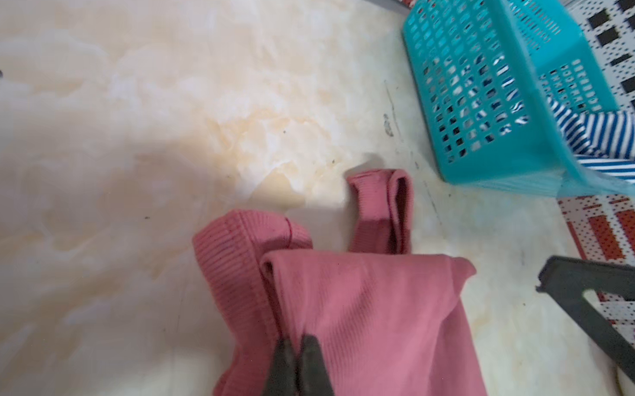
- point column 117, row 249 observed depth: 12.1 cm.
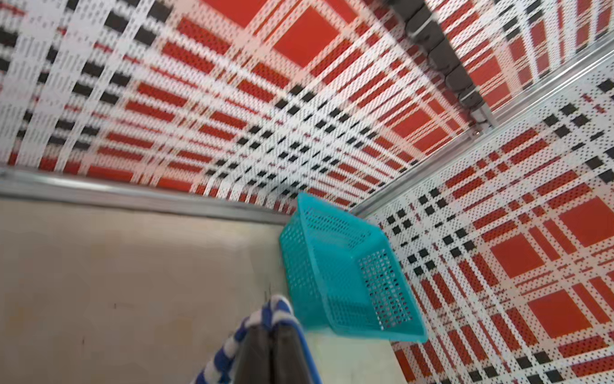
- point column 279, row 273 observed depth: 64.2 cm.
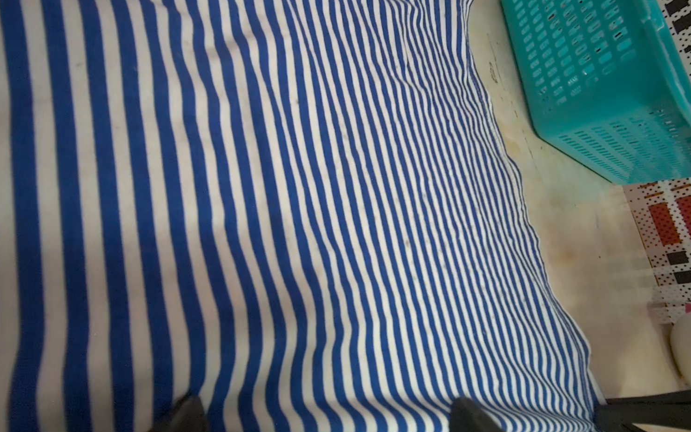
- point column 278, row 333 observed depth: 11.3 cm.
